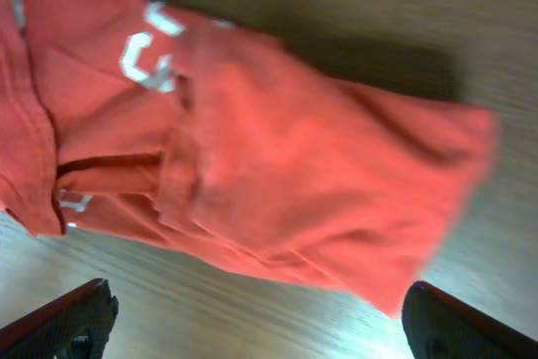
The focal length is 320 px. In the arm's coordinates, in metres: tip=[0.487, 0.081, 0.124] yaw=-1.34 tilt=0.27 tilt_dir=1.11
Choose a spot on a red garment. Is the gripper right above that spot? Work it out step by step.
Red garment: at (273, 169)
Spot straight below the gripper: (291, 205)
Error right in the picture ≈ -0.010 m
Error up in the picture ≈ 0.019 m
Picture right, in the arm's axes = (cos(yaw), sin(yaw)) = (cos(-1.34), sin(-1.34)) = (0.229, -0.973)
Picture up, in the arm's axes = (-sin(yaw), cos(yaw)) = (0.973, 0.229)
Move = error right × picture right + error up × picture up = -0.010 × (0.229, -0.973) + 0.019 × (0.973, 0.229) = (0.016, 0.014) m
Goal = tip + move = (0.487, 0.081) + (0.016, 0.014) = (0.503, 0.095) m
Length of the move = √(0.016² + 0.014²) = 0.021 m
Lined up (within 0.02 m)? 0.021 ≥ 0.02, so no
